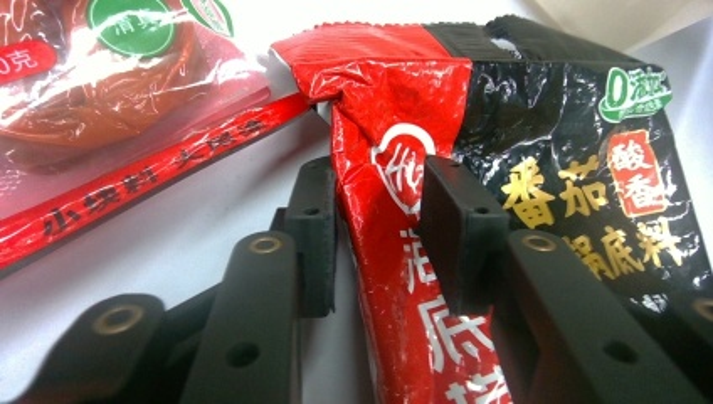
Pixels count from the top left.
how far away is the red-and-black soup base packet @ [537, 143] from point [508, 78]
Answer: 1.3 in
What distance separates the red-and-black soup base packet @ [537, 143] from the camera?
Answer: 4.8 in
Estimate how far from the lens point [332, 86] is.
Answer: 3.2 in
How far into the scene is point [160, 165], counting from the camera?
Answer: 3.4 in
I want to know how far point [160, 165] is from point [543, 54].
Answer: 4.7 in
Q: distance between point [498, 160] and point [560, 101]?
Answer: 1.4 in
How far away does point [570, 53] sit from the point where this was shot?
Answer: 4.9 in
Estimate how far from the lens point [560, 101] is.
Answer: 4.8 in
